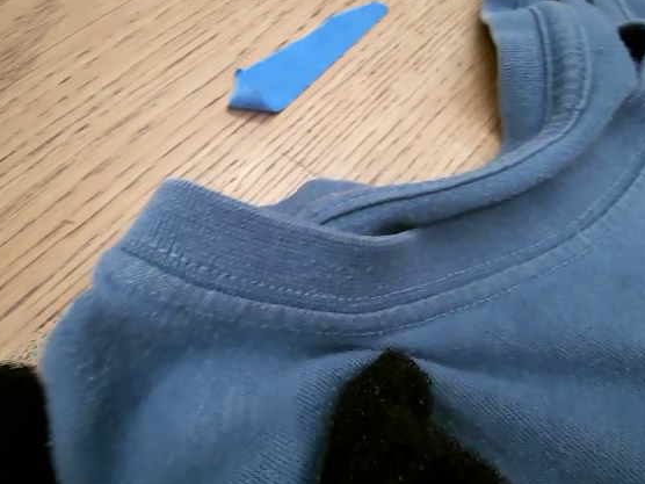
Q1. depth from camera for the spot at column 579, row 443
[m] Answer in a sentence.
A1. In this image, the depth of the spot at column 579, row 443 is roughly 0.067 m.

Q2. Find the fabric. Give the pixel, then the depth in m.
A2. column 567, row 333, 0.075 m

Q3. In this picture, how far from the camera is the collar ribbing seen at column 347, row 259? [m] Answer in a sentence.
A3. From the viewpoint of this photo, the collar ribbing seen at column 347, row 259 is 0.075 m away.

